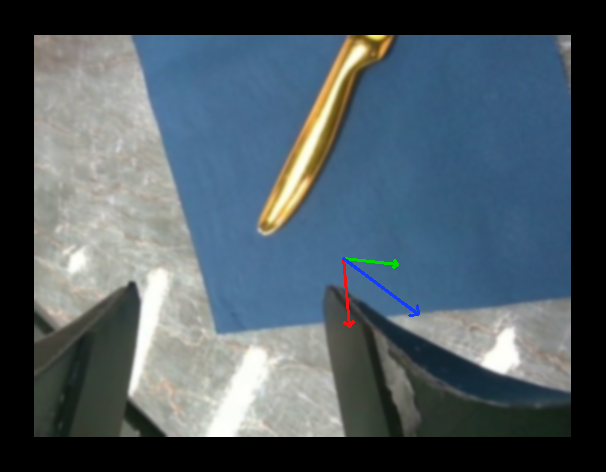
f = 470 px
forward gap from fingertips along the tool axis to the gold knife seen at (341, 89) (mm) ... 107
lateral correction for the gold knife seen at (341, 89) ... right
